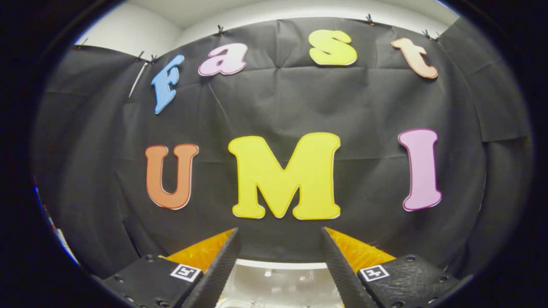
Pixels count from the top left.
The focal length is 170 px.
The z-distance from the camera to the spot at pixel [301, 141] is 487 mm.
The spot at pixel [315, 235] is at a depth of 452 mm.
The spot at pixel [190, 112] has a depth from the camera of 596 mm.
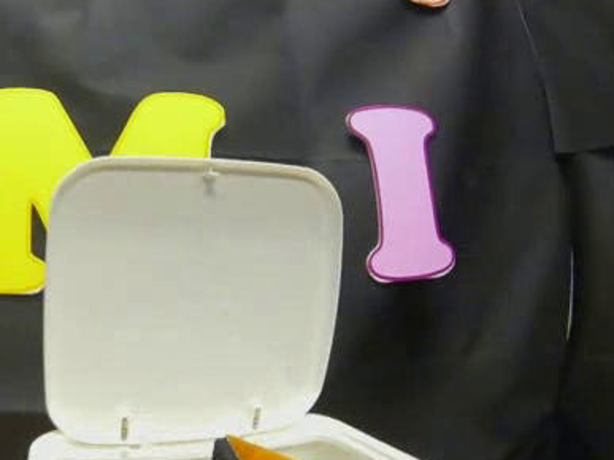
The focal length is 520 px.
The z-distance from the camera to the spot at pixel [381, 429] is 748 mm.
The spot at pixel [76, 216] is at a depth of 245 mm.
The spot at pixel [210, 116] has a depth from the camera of 638 mm.
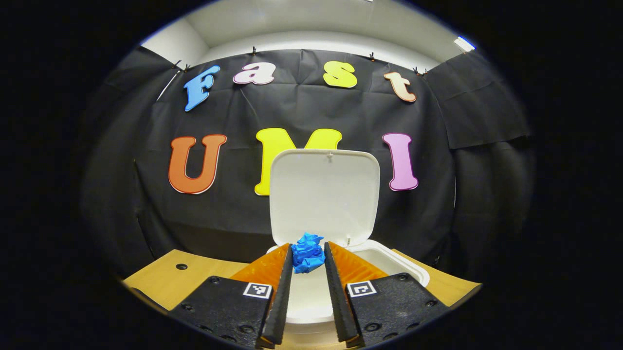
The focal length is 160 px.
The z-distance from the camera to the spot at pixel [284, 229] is 236 mm.
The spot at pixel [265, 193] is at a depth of 527 mm.
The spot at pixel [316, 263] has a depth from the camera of 121 mm.
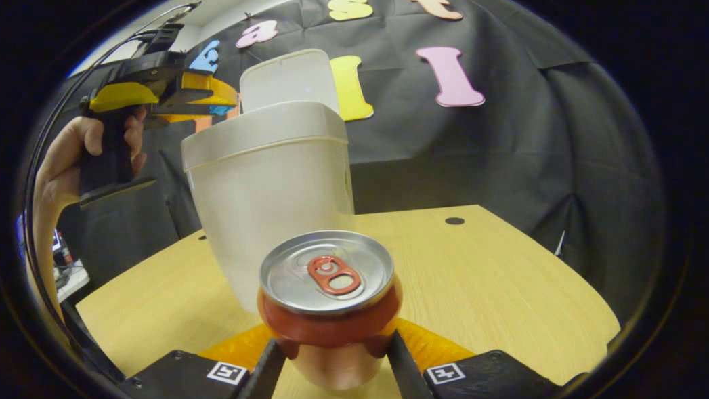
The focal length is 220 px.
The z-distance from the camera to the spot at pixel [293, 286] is 76 mm.
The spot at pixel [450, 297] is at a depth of 263 mm.
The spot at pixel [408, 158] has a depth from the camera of 651 mm.
